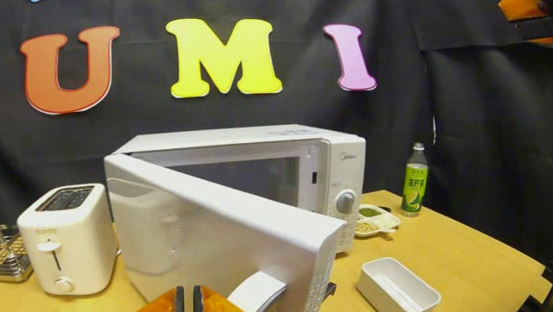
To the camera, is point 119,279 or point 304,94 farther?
point 304,94

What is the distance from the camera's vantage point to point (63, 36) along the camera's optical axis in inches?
20.63

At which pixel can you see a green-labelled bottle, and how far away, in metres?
(413, 179), 0.629 metres

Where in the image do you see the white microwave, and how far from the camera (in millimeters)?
(311, 159), 417 millimeters

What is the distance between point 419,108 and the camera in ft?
3.387

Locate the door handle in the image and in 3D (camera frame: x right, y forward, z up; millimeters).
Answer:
[256,294], at (-6, 128, -81)

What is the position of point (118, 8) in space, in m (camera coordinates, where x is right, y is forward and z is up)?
(-0.413, 0.595, 0.507)

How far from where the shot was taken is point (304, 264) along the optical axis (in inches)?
4.92

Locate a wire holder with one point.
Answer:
(7,255)

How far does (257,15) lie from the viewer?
79.6 centimetres

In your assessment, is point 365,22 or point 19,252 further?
point 365,22

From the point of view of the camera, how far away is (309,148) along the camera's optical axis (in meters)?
0.413

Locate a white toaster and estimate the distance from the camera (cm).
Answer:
(68, 249), 26.8 cm

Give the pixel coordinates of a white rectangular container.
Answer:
(398, 292)

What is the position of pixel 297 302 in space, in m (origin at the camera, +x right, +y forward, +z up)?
(0.017, 0.130, -0.087)

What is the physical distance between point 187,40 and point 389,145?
0.801m

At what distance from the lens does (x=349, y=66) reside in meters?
0.896

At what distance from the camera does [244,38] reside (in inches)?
30.75

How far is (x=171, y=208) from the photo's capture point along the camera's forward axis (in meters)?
0.192

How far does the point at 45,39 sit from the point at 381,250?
102.1 cm

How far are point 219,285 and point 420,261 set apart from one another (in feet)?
1.478

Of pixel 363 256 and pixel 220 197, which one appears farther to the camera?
pixel 363 256

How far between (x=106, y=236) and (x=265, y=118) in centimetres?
58.9
